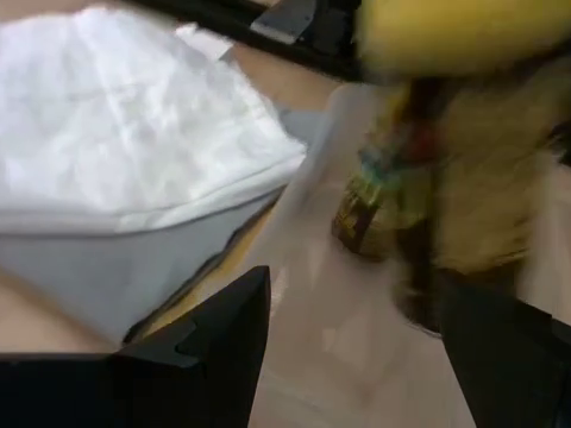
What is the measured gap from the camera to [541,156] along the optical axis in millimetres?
90

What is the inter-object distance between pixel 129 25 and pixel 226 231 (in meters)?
0.232

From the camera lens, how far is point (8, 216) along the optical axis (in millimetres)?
207

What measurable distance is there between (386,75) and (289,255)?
0.558 ft

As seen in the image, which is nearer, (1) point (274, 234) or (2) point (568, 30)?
(2) point (568, 30)

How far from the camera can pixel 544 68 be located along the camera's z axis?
7.7 centimetres

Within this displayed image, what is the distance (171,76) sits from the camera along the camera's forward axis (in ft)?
1.035

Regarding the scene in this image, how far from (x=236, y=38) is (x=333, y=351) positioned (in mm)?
340

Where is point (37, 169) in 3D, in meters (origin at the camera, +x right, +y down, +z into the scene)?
(-0.152, -0.027, 0.244)

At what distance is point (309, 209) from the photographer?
27.7 cm

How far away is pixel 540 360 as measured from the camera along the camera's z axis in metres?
0.060

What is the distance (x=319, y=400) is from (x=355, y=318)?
0.174ft

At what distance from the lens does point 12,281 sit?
7.77 inches

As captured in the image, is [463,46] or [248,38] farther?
[248,38]

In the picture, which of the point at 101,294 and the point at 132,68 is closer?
the point at 101,294

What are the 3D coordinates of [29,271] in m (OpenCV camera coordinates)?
(-0.125, 0.028, 0.194)

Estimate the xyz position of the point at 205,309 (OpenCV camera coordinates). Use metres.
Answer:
(-0.016, 0.019, 0.078)

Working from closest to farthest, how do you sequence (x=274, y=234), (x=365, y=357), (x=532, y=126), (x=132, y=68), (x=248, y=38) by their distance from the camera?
(x=532, y=126) < (x=365, y=357) < (x=274, y=234) < (x=132, y=68) < (x=248, y=38)

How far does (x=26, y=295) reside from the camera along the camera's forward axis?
0.203 m

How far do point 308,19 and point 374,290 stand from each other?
0.335 metres

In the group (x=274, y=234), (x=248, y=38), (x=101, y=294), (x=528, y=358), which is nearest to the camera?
(x=528, y=358)

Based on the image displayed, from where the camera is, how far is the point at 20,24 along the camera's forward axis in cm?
33.2
